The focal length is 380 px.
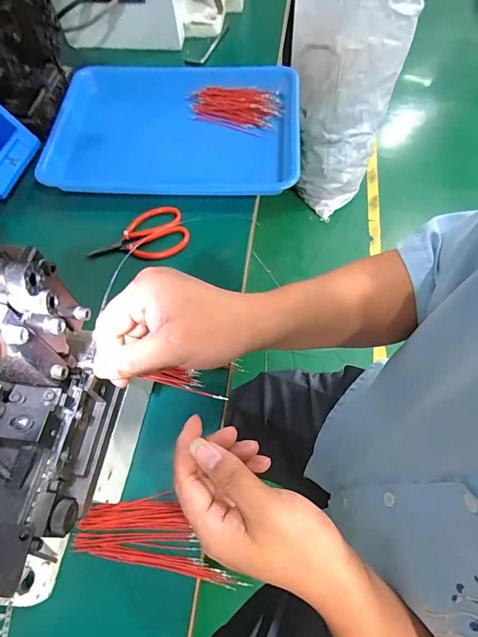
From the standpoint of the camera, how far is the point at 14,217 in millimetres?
503

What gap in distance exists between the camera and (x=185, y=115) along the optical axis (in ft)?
1.923

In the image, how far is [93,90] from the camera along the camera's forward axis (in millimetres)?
602

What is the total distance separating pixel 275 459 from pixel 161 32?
68.2 cm

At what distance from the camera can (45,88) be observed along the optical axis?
56.6cm

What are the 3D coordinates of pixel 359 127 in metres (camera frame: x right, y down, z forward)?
(0.376, -0.583, 1.254)

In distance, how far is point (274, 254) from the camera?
1404 millimetres

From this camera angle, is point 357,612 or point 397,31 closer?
point 357,612

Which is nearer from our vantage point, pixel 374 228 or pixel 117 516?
pixel 117 516

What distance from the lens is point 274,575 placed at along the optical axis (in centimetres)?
21.5

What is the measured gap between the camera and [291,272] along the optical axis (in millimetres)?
1402

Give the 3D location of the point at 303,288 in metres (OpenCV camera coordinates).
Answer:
(0.051, -0.022, 0.305)

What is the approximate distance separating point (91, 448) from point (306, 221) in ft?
4.332

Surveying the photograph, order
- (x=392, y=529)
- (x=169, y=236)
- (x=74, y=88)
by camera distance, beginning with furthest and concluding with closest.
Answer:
(x=74, y=88), (x=169, y=236), (x=392, y=529)

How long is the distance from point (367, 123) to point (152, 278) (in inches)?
48.41

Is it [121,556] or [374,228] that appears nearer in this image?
[121,556]

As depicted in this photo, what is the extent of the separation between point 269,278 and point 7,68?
941 mm

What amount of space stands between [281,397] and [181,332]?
36.1 centimetres

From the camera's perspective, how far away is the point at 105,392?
28.7cm

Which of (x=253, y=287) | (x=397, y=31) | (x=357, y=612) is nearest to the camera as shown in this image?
(x=357, y=612)

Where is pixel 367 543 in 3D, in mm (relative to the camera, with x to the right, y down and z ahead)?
(113, 198, 310)

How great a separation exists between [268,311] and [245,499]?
0.425 feet

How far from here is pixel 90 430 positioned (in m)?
0.281
